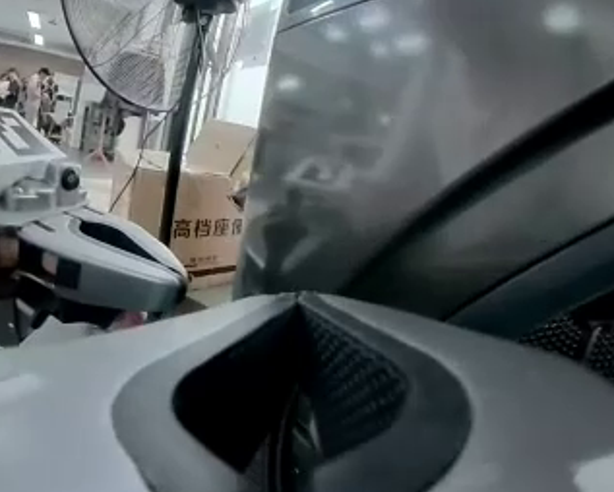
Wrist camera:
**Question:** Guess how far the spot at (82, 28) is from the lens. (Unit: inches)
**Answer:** Close to 15.8 inches.

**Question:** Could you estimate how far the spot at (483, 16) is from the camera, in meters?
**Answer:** I'd say 0.068 meters.

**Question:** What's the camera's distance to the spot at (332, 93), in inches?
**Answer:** 4.8 inches, roughly.

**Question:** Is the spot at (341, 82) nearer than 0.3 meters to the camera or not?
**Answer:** Yes

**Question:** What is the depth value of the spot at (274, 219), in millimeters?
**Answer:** It's roughly 166 millimeters from the lens.

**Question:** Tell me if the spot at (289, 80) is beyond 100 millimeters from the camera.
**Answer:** Yes

